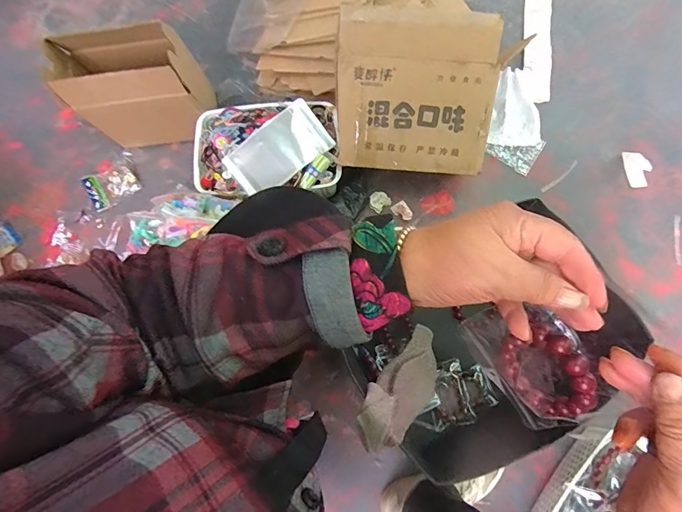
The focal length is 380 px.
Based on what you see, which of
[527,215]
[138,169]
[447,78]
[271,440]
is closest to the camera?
[527,215]

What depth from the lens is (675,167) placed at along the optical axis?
0.801 meters

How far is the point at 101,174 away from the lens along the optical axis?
2.908 ft

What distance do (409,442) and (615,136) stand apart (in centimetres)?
80.3

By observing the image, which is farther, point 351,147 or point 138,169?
point 138,169

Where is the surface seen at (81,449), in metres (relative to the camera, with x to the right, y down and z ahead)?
(-0.127, 0.095, 0.196)

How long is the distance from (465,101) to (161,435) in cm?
66.6

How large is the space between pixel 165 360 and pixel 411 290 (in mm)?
172

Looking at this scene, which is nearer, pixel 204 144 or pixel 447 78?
pixel 447 78

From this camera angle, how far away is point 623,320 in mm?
584

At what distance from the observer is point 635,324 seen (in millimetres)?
573

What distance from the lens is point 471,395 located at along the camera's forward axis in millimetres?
728

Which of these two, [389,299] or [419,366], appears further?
[419,366]

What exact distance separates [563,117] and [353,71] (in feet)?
1.701

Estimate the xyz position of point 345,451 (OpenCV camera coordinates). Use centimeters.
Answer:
(1.0, 36.9, 72.5)

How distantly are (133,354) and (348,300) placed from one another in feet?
0.445

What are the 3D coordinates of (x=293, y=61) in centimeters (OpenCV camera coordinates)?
(-10.0, -42.0, 83.7)

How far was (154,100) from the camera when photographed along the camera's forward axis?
786 mm

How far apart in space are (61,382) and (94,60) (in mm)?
785

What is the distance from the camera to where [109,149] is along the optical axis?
953 millimetres

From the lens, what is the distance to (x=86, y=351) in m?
0.211

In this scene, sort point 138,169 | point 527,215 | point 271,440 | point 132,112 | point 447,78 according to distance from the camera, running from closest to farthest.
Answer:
point 527,215, point 271,440, point 447,78, point 132,112, point 138,169

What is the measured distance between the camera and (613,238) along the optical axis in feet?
2.576
